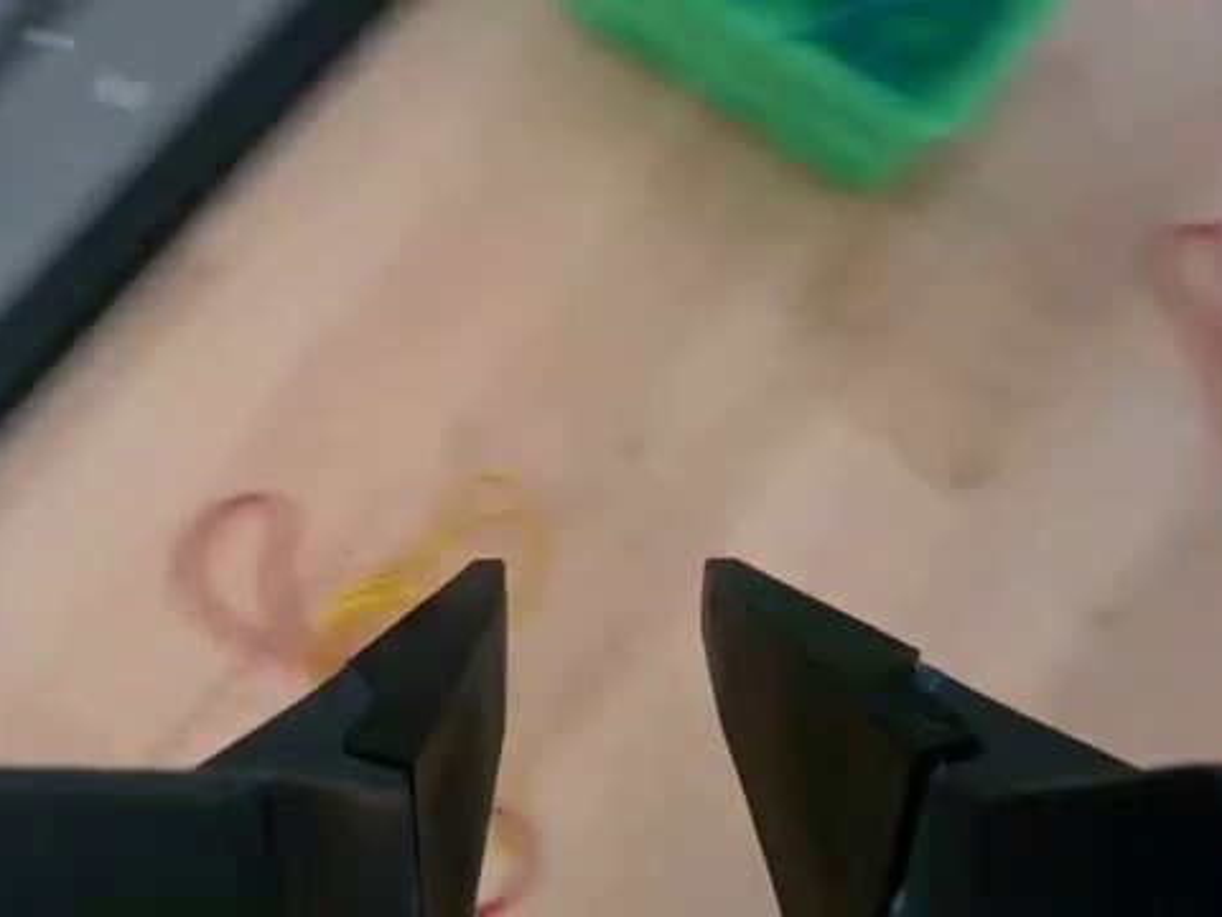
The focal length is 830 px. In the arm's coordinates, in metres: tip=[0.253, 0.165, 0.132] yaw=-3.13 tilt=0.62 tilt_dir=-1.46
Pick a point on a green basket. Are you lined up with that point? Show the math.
Green basket: at (864, 115)
Where the gripper would land if it went straight down: (600, 658)
Offset right in the picture ~ 0.075 m
Offset up in the picture ~ 0.140 m
Picture right, in the arm's axes = (cos(yaw), sin(yaw)) = (cos(-3.13), sin(-3.13)) = (-1.000, -0.012)
Picture up, in the arm's axes = (-sin(yaw), cos(yaw)) = (0.012, -1.000)
Move = offset right * picture right + offset up * picture up = 0.075 * (-1.000, -0.012) + 0.140 * (0.012, -1.000) = (-0.073, -0.141) m
New position = tip + move = (0.253, 0.165) + (-0.073, -0.141) = (0.180, 0.024) m
Distance to move = sqrt((-0.073)**2 + (-0.141)**2) = 0.159 m
Lined up (within 0.02 m)? 0.159 >= 0.02, so no
